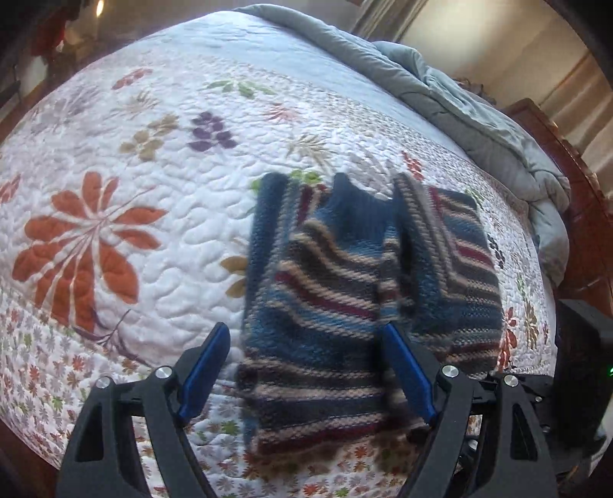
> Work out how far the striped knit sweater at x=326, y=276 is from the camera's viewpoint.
Depth: 0.199 meters.
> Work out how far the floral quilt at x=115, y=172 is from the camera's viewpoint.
Depth: 0.174 meters.
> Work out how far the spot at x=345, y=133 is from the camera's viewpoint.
Depth: 0.389 meters.
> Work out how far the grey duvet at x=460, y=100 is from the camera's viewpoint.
Depth: 0.647 meters.
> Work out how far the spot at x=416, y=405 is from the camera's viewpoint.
Depth: 0.071 meters.
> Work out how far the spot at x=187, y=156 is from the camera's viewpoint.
Depth: 0.226 meters.
